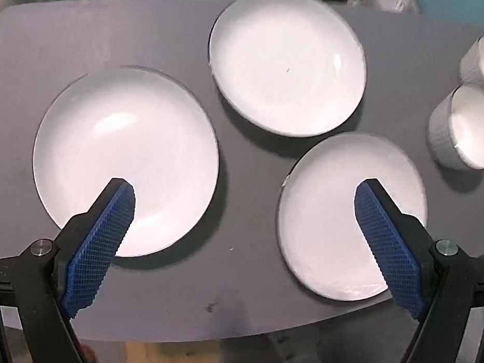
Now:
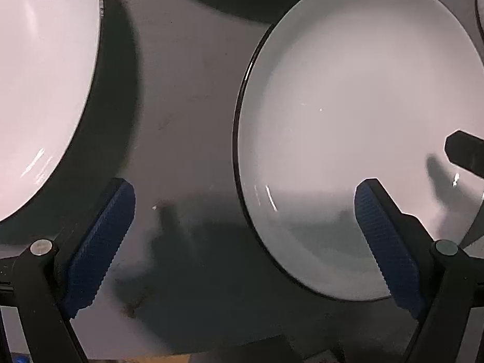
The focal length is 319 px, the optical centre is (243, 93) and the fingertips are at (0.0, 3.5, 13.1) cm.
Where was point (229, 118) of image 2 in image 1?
[273, 207]
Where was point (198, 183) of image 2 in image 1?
[253, 239]
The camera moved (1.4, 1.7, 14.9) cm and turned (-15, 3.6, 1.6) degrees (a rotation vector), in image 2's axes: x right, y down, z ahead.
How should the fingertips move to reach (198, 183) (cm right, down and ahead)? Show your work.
Same point in image 1: (253, 239)
Lens distortion: too large to triangulate
Estimated depth ≈ 13.4 cm
Right of the camera ≈ -2.0 cm
Down from the camera ≈ 3.9 cm
Offset = (right, down, depth) − fingertips = (-2.0, 3.9, 13.4) − (0.0, 3.5, 13.1) = (-2.0, 0.4, 0.3) cm
Would closing now pinch that exact spot? yes
